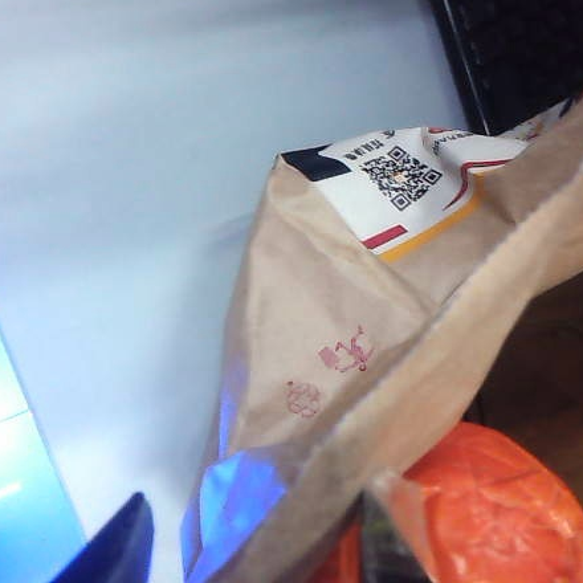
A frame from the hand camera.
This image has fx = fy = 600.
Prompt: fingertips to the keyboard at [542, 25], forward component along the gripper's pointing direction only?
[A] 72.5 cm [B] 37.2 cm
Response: [B]

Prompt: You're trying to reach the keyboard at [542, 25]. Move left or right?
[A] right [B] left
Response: [A]

